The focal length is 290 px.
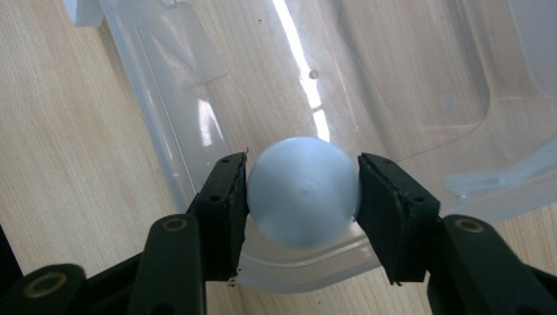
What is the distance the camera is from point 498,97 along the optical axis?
0.191m

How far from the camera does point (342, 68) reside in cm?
18.6

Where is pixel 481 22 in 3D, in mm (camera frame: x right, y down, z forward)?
(135, -89, 188)

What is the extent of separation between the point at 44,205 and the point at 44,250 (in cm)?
3.0

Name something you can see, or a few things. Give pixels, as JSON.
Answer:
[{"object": "pale blue ball", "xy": [302, 190]}]

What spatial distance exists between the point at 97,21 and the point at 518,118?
0.256m

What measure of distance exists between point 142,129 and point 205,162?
0.046 m

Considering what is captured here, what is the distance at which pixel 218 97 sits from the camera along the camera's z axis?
0.185 metres

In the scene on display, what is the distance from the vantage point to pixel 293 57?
0.607 feet

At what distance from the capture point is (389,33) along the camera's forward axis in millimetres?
186

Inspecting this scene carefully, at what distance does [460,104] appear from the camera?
0.191 m

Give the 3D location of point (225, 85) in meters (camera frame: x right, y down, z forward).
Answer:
(-0.034, -0.046, 0.185)

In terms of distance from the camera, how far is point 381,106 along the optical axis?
189mm

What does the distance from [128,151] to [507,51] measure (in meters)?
0.261

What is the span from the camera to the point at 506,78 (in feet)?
0.626
